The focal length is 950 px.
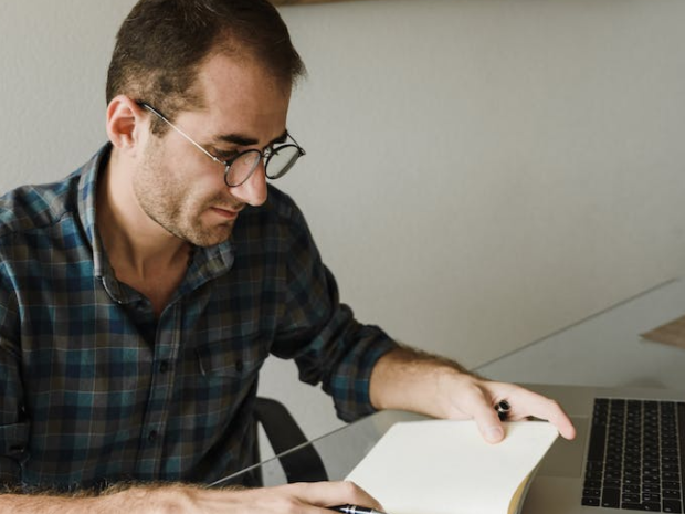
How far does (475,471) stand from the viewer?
1148 millimetres

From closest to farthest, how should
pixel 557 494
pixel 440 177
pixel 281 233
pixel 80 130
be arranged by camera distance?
pixel 557 494 → pixel 281 233 → pixel 80 130 → pixel 440 177

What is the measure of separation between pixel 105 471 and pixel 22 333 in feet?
0.85

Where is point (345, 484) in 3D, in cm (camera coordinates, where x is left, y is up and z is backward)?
(0, -24, -102)

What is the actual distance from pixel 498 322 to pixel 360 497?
166cm

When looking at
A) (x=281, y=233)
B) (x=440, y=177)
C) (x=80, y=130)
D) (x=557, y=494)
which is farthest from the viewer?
(x=440, y=177)

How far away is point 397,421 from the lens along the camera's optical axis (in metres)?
1.48

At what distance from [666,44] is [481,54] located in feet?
2.03

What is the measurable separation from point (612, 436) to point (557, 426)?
0.63 feet

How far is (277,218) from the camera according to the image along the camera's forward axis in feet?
5.18

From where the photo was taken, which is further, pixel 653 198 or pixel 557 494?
pixel 653 198

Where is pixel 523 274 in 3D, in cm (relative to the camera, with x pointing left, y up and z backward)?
(-49, -5, -263)

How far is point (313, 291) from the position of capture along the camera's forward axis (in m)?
1.61

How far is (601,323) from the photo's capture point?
1936 mm

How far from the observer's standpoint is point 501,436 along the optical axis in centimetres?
125

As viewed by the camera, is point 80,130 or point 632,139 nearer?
point 80,130

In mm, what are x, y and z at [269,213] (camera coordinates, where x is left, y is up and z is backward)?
(122, 71, -1570)

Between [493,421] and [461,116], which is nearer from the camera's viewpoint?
[493,421]

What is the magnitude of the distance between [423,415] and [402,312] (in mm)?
980

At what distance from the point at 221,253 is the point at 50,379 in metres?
0.32

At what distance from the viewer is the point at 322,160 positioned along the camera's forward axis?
2.20 meters

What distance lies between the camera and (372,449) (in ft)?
4.13

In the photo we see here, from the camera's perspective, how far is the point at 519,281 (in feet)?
8.63
